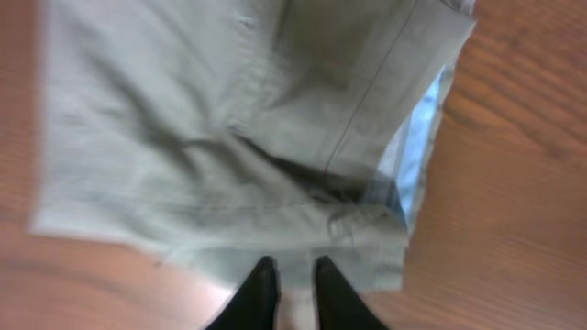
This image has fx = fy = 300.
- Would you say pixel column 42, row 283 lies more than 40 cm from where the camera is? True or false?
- false
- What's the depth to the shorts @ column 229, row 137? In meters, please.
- 0.214 m
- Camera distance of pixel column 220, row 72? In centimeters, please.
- 20.0 cm
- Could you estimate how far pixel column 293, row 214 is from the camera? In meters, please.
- 0.221 m
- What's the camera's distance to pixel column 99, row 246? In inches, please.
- 10.2 in
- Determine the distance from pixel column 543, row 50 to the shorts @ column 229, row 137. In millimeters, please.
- 254 mm
